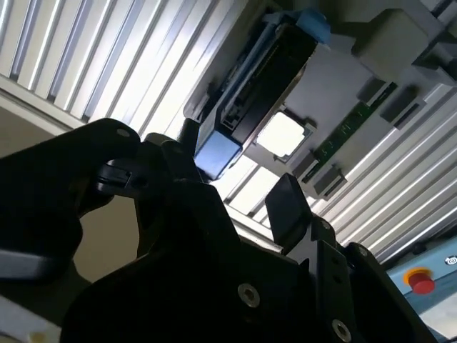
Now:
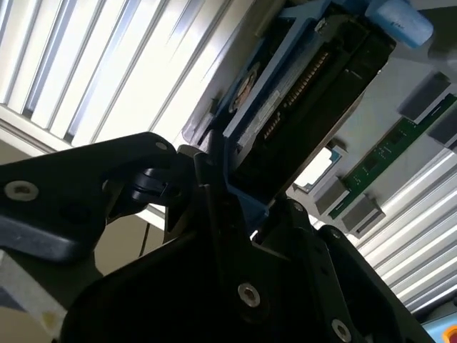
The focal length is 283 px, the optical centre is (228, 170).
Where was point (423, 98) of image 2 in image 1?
[374, 85]
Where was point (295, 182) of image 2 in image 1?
[274, 152]
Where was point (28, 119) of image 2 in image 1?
[52, 103]
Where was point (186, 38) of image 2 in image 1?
[182, 36]
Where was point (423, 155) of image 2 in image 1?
[377, 131]
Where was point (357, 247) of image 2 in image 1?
[328, 209]
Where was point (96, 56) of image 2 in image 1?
[107, 51]
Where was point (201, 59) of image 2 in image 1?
[195, 53]
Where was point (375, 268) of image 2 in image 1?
[343, 227]
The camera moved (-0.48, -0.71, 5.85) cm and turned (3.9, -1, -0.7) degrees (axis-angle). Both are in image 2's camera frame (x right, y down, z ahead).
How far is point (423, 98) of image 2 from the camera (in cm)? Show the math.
In image 1: (374, 85)
Lens distortion: small
Without the rotation = (374, 85) rotated by (-3.9, 1, 0.7) degrees = (379, 107)
Shift in x = 379 - 423 = -44 px
Pixels from centre = 379 - 228 = 151 px
Depth = (focal length * move right - pixels from centre * move ahead) / shift = (283 * (-0.48) - 151 * 5.85) / (-44) = (-135.84 - 883.35) / (-44) = -1019.19 / (-44) = 23.2 cm
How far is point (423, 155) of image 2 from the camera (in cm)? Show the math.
In image 1: (377, 131)
Lens distortion: small
Without the rotation = (377, 131) rotated by (-3.9, 1, 0.7) degrees = (383, 152)
Shift in x = 383 - 423 = -40 px
Pixels from centre = 383 - 228 = 155 px
Depth = (focal length * move right - pixels from centre * move ahead) / shift = (283 * (-0.48) - 155 * 5.85) / (-40) = (-135.84 - 906.75) / (-40) = -1042.59 / (-40) = 26.1 cm
